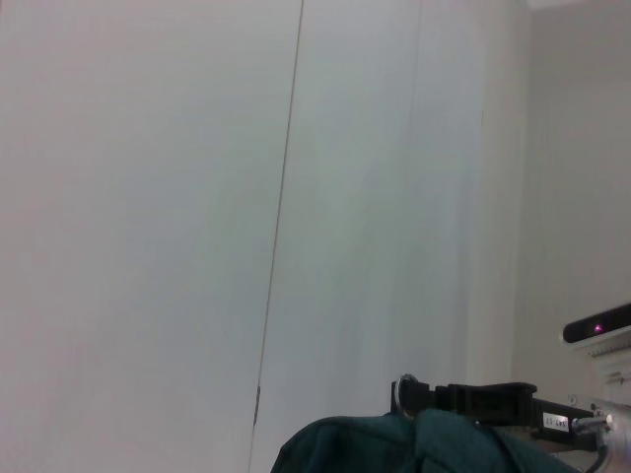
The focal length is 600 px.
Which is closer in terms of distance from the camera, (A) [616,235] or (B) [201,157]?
(B) [201,157]

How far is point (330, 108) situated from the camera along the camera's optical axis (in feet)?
2.66

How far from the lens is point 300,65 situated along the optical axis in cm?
75.3

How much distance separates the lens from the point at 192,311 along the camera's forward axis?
1.994 ft

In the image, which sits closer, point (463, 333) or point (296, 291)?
point (296, 291)

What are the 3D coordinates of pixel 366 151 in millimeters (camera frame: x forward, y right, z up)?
(885, 84, 130)

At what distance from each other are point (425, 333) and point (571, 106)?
826mm

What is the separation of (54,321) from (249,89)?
1.088 feet

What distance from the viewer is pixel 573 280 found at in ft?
4.85

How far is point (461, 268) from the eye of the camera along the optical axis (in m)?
1.21

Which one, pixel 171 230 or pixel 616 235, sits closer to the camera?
pixel 171 230

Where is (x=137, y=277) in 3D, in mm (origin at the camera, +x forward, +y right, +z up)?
(552, -157, -35)

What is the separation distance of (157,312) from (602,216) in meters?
1.25

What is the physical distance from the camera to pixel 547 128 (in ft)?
5.11

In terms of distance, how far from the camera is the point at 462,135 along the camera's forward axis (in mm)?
1197

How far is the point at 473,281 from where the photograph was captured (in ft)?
4.17

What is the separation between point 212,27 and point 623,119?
1.22m
